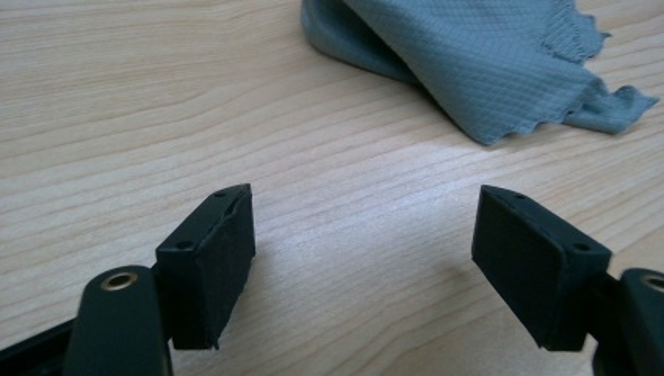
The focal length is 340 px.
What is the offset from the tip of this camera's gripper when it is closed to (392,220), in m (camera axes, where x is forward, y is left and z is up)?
(0.003, -0.011, -0.003)

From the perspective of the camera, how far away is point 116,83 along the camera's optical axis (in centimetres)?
14.4

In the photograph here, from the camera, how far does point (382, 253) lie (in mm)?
110

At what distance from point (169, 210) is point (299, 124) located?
0.189 ft

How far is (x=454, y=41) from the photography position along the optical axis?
0.125 metres

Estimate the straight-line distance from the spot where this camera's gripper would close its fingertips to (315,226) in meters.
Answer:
0.016

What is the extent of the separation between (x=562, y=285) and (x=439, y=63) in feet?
0.300

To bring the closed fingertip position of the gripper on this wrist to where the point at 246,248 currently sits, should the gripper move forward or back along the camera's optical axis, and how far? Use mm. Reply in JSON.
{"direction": "back", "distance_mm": 26}

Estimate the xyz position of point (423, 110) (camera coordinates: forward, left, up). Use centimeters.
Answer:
(14.4, -3.9, 3.3)

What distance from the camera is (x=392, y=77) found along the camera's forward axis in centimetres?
15.2

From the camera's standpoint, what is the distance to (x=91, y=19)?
6.51 inches

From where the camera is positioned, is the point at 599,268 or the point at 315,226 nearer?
the point at 599,268

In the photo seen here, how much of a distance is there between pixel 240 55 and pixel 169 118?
0.150 ft

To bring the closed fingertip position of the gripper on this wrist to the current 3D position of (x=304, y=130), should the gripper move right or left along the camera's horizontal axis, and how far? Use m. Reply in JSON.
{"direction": "left", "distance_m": 0.021}

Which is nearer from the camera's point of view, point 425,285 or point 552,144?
point 425,285

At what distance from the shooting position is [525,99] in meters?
0.131

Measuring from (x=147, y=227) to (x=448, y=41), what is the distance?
0.124 m

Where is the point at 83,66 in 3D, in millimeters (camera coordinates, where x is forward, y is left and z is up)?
(148, 109, 54)

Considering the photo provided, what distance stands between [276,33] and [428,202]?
112 mm

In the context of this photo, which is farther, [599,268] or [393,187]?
[393,187]

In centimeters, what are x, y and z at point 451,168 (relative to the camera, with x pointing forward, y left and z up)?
(12.9, -4.5, 0.8)

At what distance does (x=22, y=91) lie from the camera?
0.138 m

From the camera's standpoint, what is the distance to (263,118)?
13.7 centimetres

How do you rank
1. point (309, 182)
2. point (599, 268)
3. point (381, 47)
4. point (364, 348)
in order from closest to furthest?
point (599, 268), point (364, 348), point (309, 182), point (381, 47)

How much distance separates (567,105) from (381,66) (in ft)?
0.252

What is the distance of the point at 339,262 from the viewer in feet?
0.352

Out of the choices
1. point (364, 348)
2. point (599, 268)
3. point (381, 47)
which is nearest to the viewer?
point (599, 268)
